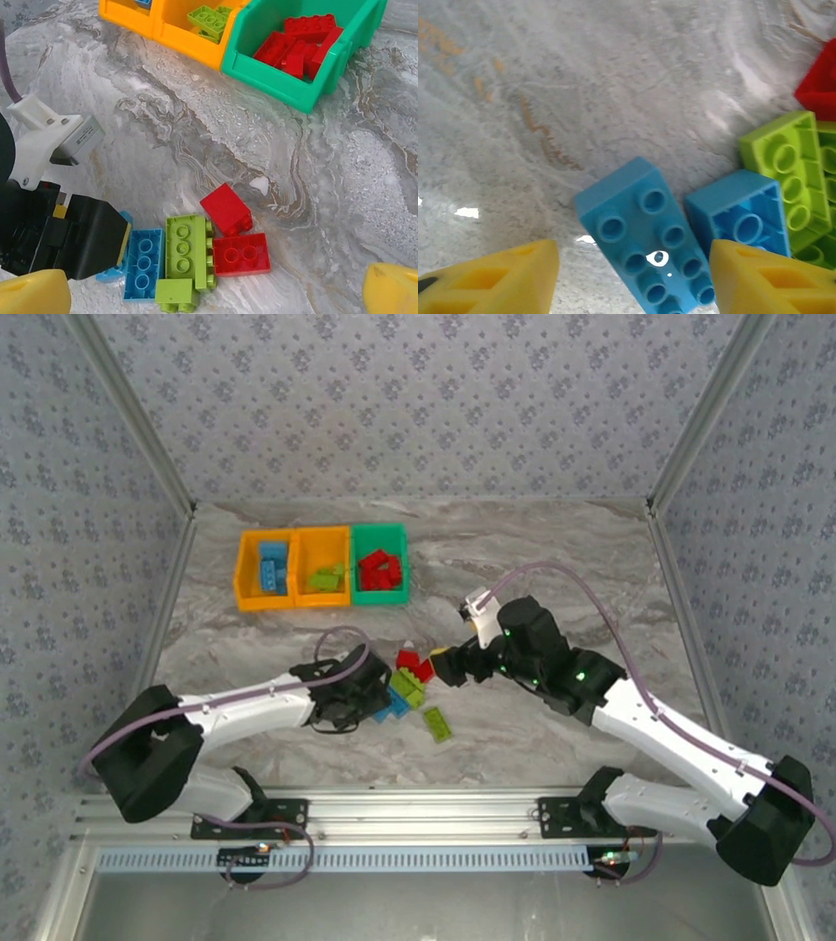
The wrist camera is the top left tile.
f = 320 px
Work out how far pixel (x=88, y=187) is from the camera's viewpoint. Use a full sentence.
The camera is separated from pixel (x=88, y=187) by 373 mm.
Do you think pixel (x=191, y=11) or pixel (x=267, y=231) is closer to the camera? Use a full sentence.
Comparing pixel (x=191, y=11) with pixel (x=267, y=231), the nearer to the camera is pixel (x=267, y=231).
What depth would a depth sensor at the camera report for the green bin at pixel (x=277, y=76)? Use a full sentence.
The green bin at pixel (x=277, y=76) has a depth from the camera of 349 mm.
